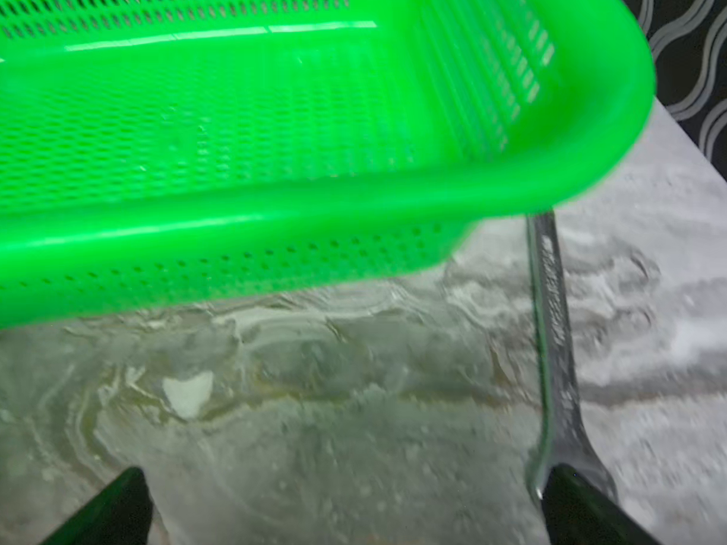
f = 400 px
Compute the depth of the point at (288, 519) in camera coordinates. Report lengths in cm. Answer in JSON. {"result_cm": 15.0}
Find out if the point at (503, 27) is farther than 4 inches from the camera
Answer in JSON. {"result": true}
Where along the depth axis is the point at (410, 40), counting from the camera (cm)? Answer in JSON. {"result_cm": 28.2}
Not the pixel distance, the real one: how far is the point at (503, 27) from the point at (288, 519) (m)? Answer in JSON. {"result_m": 0.213}
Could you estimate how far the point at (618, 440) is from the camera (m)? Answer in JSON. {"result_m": 0.165}
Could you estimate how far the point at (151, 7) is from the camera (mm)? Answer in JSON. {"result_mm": 269}
